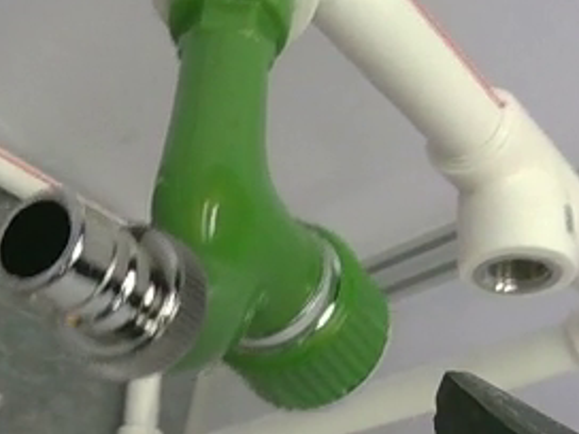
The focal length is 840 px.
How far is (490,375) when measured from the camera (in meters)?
0.420

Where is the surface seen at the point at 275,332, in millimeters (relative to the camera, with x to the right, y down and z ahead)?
(-3, 23, 163)

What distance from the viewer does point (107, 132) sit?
62.8cm

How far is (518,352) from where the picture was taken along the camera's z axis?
41.3cm

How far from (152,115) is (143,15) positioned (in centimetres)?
8.3

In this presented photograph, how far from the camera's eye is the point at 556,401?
0.528m

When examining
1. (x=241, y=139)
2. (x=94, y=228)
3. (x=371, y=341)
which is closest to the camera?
(x=94, y=228)

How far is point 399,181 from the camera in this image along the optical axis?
636 mm

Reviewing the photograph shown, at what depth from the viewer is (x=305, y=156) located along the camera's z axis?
2.060ft

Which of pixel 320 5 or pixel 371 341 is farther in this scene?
pixel 320 5

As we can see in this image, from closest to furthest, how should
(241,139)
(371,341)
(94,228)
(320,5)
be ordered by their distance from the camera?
(94,228) < (241,139) < (371,341) < (320,5)

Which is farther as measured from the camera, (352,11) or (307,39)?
(307,39)

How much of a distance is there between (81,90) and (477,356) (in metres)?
0.344

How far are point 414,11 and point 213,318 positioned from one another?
5.45 inches

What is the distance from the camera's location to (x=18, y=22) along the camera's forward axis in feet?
1.860

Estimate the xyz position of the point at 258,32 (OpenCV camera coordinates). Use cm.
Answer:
(-0.7, -3.8, 17.5)

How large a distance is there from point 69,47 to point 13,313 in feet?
0.630

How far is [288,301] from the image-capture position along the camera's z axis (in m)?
0.159

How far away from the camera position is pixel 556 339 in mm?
399

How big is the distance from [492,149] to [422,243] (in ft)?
1.300

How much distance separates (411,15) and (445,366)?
0.244 meters

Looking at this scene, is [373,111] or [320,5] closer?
[320,5]

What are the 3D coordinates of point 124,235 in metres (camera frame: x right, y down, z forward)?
(-0.023, 0.003, 0.115)
